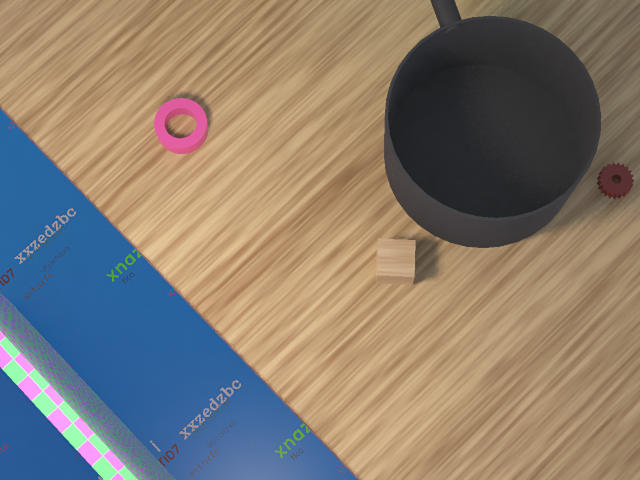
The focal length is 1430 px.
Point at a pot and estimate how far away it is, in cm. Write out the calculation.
Pixel: (488, 128)
Edge pixels: (436, 235), (537, 26)
Size in the image = sqrt((537 - 436)^2 + (235 - 26)^2) = 232 px
True size: about 22.1 cm
Distance from the camera = focal length * true size / size in the image = 1430 * 22.1 / 232 = 136.2 cm
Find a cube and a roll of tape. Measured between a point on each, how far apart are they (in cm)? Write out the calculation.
Cube: at (395, 261), depth: about 136.7 cm
Roll of tape: at (176, 110), depth: about 143.1 cm
Difference in the image plane: about 26.3 cm
Depth difference = 143.1 - 136.7 = 6.4 cm
Total distance = sqrt(difference in the image plane^2 + depth difference^2) = sqrt(26.3^2 + 6.4^2) = 27.1 cm
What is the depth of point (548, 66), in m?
1.39
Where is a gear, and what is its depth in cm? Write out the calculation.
Pixel: (618, 174)
Edge pixels: (598, 180), (633, 180)
Size in the image = 633 - 598 = 35 px
True size: about 3.4 cm
Distance from the camera = focal length * true size / size in the image = 1430 * 3.4 / 35 = 138.9 cm
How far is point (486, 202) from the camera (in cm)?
141.4
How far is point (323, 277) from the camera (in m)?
1.40
